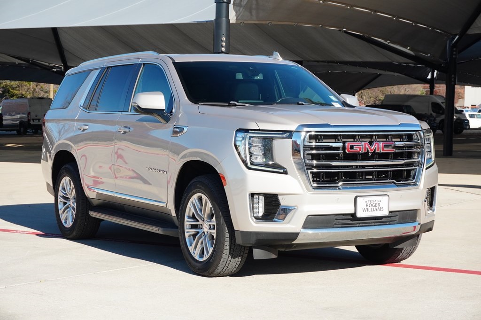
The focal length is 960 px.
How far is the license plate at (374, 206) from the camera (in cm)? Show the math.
Opposite edges: (355, 207), (389, 205)
Real span ≈ 26.0 cm
Span in pixels = sqrt((389 - 355)^2 + (207 - 205)^2) = 34 px
Depth = focal length * real span / span in pixels = 960 * 26.0 / 34 = 734.1 cm
